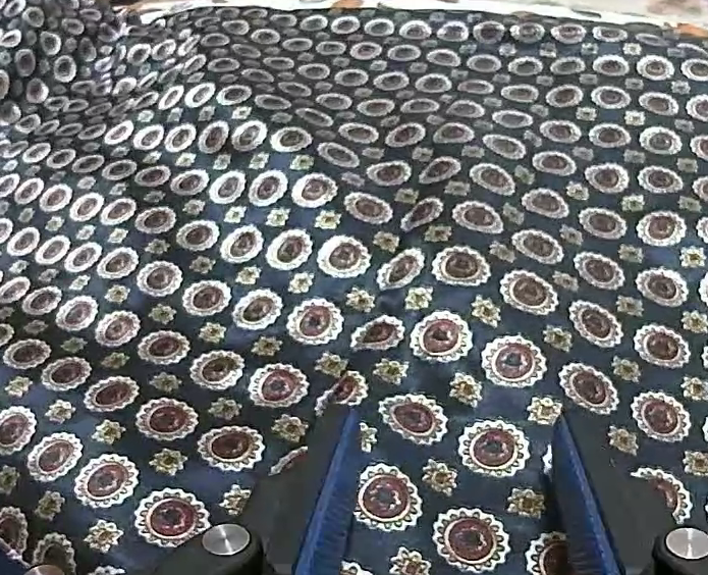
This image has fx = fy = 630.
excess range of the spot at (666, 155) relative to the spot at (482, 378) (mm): 56
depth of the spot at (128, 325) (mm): 189
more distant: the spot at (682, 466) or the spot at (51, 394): spot at (51, 394)
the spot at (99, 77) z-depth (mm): 340
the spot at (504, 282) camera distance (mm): 172
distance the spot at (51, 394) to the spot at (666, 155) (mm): 218
